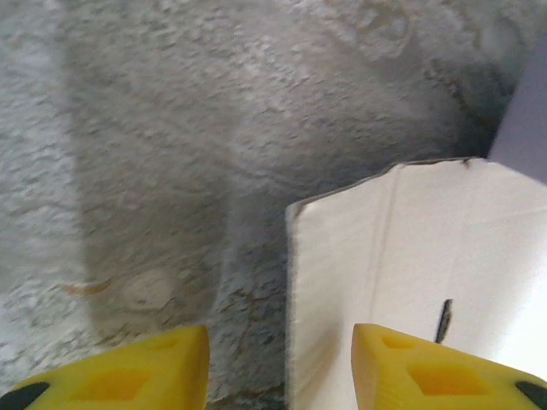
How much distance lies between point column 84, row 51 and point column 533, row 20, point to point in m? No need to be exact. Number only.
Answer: 0.16
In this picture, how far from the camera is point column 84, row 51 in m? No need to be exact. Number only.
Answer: 0.07
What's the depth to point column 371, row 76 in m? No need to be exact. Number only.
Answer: 0.11
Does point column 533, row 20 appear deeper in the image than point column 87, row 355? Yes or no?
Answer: yes
